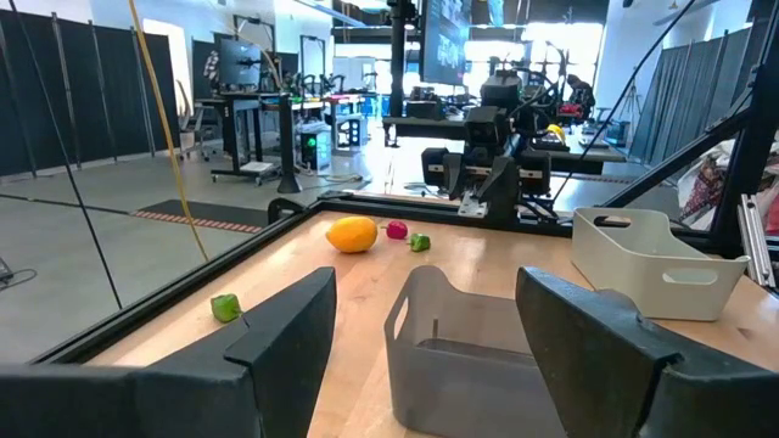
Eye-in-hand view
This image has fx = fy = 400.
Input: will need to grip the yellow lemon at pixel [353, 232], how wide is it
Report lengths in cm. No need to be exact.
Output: approximately 8cm
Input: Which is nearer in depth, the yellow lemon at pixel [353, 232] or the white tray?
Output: the white tray
